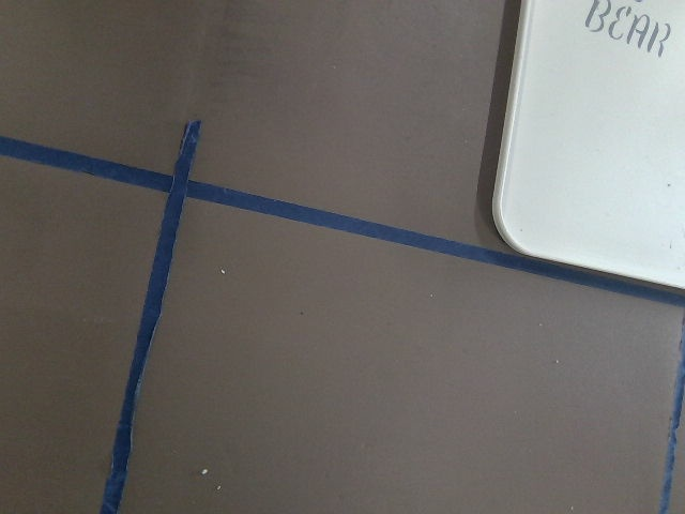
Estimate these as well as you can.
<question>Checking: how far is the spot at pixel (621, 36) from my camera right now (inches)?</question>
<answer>It's about 15.0 in away.</answer>
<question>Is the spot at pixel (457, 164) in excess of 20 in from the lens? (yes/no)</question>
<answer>no</answer>
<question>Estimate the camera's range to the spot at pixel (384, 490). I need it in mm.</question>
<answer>Depth: 318 mm.</answer>
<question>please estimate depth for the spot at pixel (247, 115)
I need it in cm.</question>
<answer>Approximately 29.7 cm.</answer>
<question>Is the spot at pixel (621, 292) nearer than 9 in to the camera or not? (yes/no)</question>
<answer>no</answer>
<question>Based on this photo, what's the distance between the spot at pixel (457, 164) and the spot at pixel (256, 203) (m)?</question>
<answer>Looks like 0.139 m.</answer>
